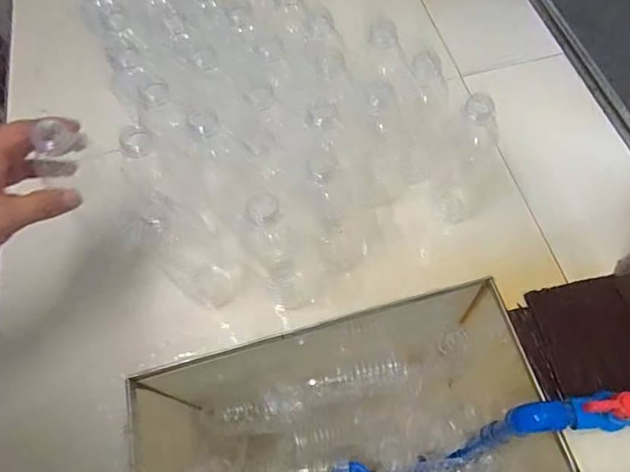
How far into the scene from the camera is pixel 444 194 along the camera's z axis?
1.860ft

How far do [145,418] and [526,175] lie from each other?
1.785 feet

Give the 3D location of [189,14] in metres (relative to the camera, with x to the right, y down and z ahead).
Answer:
(-0.128, -0.230, 0.524)

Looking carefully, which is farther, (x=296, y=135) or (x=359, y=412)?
(x=359, y=412)

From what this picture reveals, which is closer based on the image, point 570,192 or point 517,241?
point 517,241

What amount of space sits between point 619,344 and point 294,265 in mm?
342

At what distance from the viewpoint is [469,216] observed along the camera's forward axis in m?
0.563

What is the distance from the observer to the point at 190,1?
20.46 inches

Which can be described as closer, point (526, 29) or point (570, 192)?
point (570, 192)

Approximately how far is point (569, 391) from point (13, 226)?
50.2 cm

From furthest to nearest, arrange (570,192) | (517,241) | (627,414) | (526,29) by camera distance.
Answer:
(526,29) > (570,192) > (517,241) > (627,414)

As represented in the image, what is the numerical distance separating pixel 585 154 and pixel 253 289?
0.458 meters

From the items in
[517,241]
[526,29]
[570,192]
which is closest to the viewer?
[517,241]

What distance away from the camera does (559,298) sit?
508 mm

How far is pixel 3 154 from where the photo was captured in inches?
15.98

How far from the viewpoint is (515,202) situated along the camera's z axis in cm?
53.2

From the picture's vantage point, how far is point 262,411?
2.045 feet

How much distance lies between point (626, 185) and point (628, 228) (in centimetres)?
6.2

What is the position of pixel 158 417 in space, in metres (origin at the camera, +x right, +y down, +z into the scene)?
(-0.172, 0.201, 0.574)

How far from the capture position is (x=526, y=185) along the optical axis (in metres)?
0.634

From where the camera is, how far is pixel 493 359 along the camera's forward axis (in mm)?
635

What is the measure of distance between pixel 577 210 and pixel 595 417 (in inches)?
10.87

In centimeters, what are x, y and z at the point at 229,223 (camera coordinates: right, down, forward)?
(-9.2, -1.4, 55.4)
